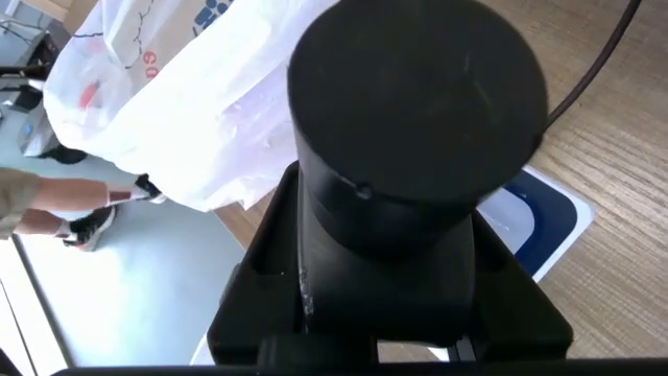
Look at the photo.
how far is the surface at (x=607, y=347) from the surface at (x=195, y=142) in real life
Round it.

Approx. 28 centimetres

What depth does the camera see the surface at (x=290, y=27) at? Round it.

Approx. 19 centimetres

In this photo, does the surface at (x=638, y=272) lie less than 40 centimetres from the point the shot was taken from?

Yes

